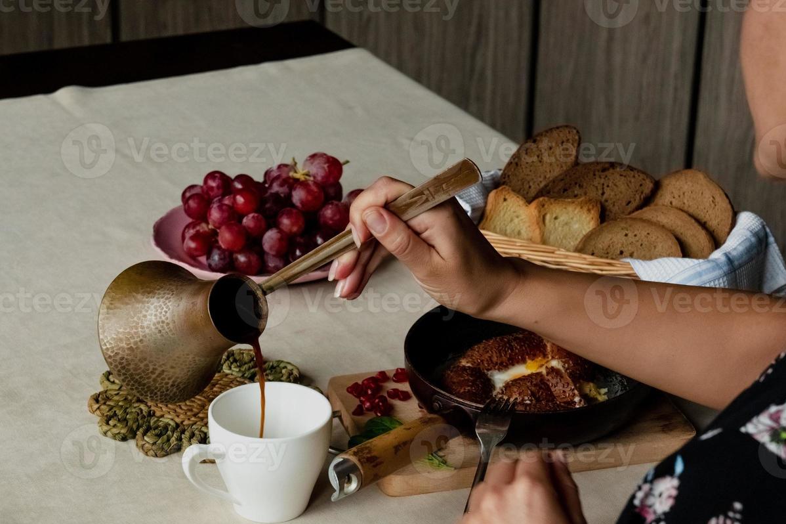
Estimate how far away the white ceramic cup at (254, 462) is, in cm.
152.5
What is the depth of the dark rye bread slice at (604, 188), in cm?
195.3
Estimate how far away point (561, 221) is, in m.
1.89
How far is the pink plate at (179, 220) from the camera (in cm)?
186.8
